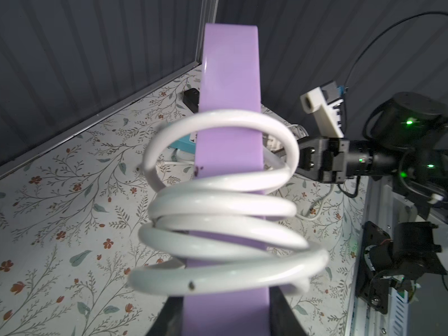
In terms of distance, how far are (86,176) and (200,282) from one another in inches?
17.53

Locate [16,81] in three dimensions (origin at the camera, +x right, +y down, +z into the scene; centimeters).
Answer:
(-37.0, -14.5, 33.5)

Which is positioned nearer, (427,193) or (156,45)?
(427,193)

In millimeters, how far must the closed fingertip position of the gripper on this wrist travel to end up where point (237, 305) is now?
30

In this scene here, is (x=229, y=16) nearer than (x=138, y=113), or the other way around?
(x=138, y=113)

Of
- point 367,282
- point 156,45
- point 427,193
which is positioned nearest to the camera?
point 427,193

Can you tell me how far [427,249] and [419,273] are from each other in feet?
0.16

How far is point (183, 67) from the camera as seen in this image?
2.314 ft

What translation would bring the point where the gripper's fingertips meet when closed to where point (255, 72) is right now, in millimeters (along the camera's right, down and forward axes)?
(16, -96, 0)

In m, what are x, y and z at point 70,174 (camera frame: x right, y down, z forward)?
(-0.323, 0.013, 0.396)

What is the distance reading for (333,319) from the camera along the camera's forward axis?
15.03 inches

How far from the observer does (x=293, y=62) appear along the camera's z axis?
0.59 m

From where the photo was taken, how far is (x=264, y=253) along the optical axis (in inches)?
2.58

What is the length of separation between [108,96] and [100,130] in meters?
0.10

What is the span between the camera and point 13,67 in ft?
1.06

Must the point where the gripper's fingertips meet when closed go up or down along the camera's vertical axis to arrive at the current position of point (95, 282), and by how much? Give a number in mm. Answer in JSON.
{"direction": "down", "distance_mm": 131}

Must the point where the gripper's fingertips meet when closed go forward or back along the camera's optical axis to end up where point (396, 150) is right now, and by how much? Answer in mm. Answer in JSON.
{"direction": "forward", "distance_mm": 187}

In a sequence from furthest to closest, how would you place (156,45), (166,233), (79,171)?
(156,45) > (79,171) > (166,233)

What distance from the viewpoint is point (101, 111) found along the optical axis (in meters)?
0.50

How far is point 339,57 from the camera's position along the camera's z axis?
515 mm

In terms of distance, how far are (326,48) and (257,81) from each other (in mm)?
571

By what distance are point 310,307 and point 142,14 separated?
72.5 cm

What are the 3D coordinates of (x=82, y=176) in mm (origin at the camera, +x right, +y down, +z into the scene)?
(-300, 17, 400)

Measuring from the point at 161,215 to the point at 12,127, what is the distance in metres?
0.50

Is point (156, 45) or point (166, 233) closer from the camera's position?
point (166, 233)

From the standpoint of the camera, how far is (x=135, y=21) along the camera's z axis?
45.6 centimetres

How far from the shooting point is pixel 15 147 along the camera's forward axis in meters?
0.39
